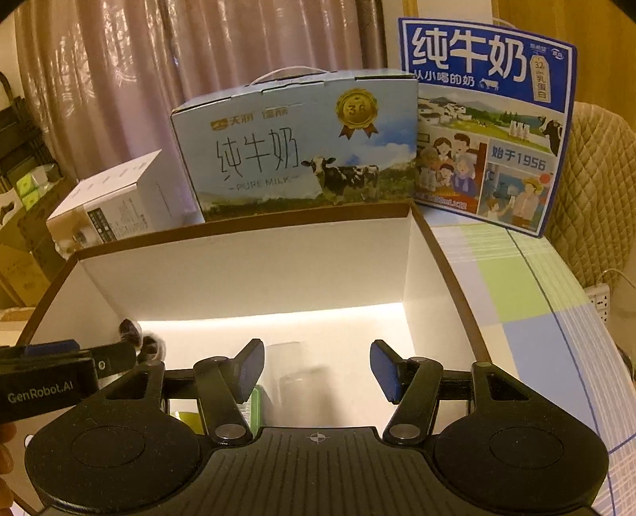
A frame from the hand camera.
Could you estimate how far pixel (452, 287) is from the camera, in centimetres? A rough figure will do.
About 16 centimetres.
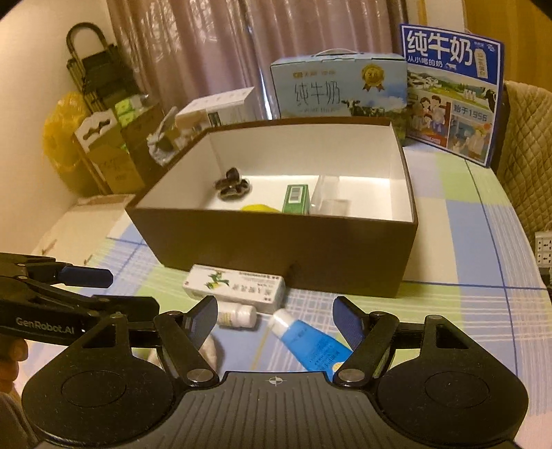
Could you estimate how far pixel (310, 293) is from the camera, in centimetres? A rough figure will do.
About 30 centimetres.
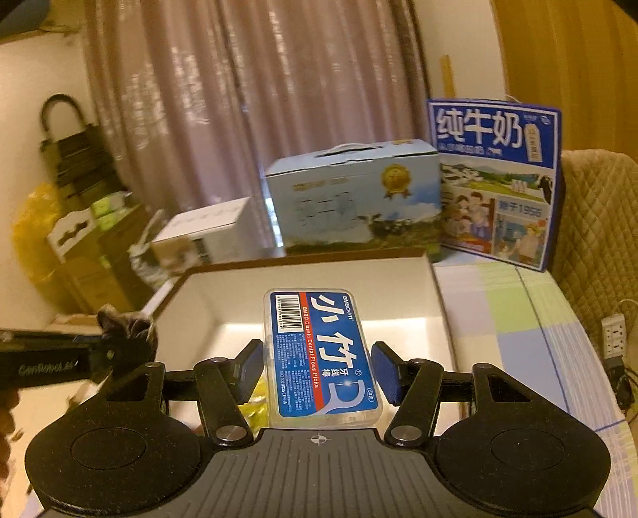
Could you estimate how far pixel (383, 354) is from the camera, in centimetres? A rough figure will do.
About 11 centimetres.
